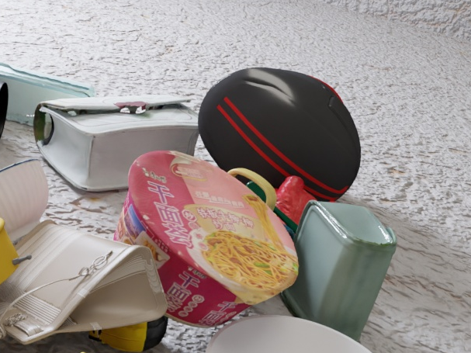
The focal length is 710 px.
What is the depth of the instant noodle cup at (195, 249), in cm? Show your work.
Opposite edges: (114, 238), (291, 238)
Actual size ~ 16.3 cm
Size in pixels = 291 - 114 = 177 px
Depth = focal length * actual size / size in pixels = 710 * 16.3 / 177 = 65.4 cm
